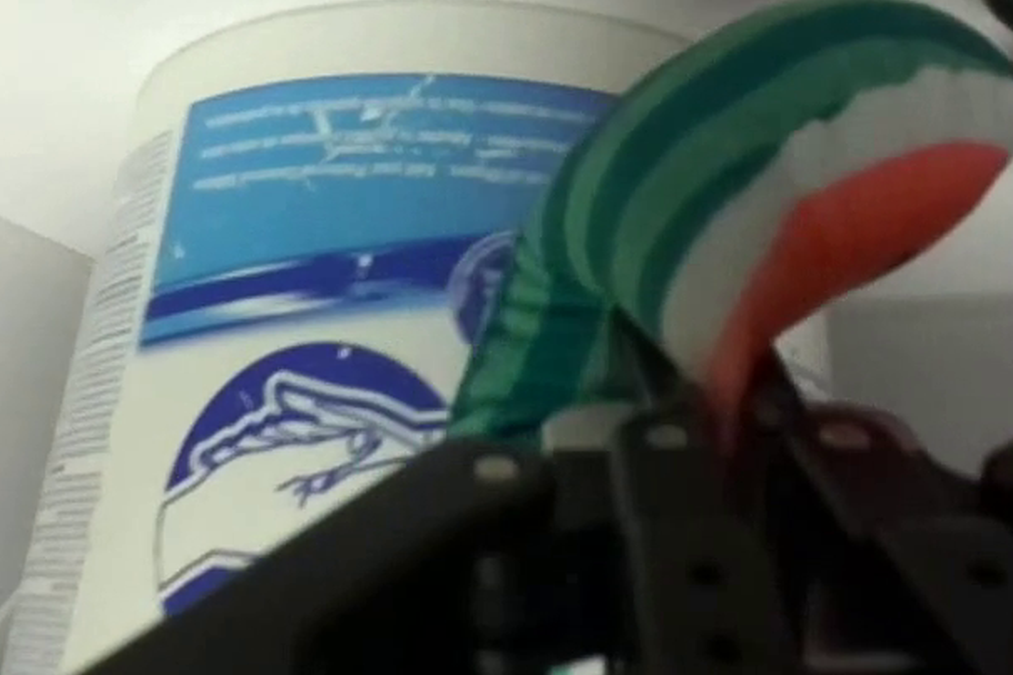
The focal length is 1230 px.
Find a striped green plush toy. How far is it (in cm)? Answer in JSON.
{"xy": [806, 146], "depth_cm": 14.2}
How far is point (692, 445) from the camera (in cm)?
12.4
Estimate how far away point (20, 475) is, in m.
0.381
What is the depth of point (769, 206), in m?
0.143
